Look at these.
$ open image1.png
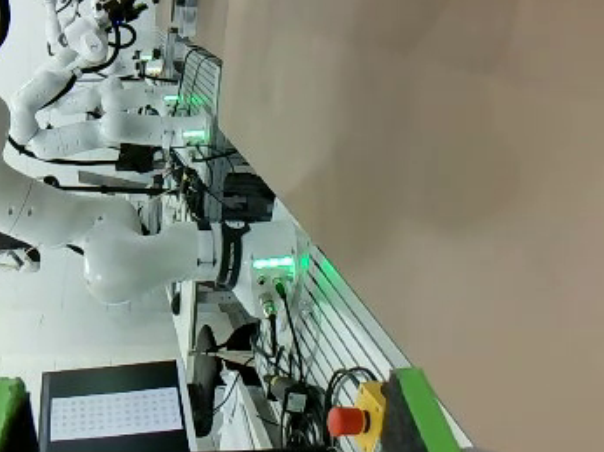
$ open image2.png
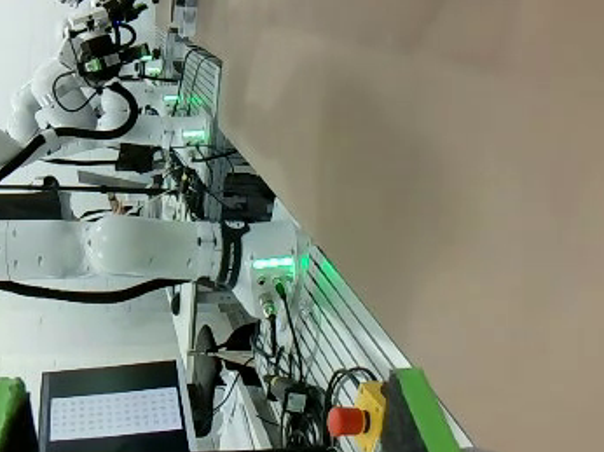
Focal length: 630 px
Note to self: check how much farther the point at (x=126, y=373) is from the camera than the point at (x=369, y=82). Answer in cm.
roughly 92.8 centimeters
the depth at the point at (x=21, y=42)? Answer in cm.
roughly 438.1 centimeters
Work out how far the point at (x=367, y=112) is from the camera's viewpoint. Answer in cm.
roughly 59.8 centimeters
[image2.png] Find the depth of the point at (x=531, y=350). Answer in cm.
roughly 36.0 centimeters
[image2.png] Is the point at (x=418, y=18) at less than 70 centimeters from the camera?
yep
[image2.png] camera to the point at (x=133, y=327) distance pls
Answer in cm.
roughly 449.1 centimeters
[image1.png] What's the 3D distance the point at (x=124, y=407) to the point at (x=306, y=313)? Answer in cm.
roughly 57.7 centimeters
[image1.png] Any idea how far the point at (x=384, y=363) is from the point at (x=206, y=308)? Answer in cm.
roughly 168.7 centimeters
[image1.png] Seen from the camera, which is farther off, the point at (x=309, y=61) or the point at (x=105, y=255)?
the point at (x=105, y=255)
